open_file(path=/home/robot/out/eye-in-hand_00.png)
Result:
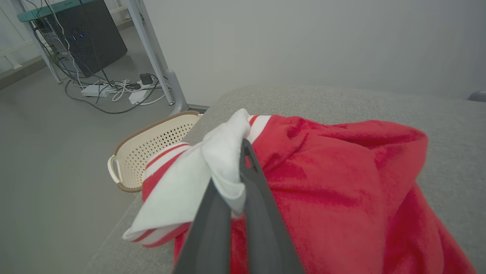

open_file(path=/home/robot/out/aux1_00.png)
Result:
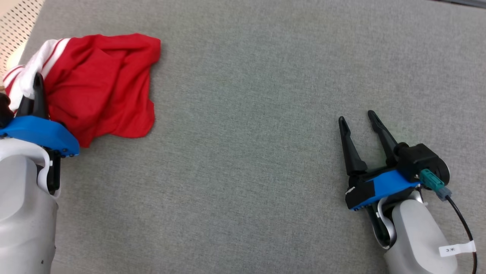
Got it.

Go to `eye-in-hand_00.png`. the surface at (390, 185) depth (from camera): 132 millimetres.
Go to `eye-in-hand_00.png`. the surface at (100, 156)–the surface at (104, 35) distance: 1226 millimetres.
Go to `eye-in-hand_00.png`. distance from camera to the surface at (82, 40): 1377 millimetres.
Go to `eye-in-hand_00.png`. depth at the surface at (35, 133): 1061 millimetres.
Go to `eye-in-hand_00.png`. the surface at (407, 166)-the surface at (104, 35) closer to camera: The surface at (407, 166).
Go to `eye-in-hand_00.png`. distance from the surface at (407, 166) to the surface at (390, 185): 25 millimetres.
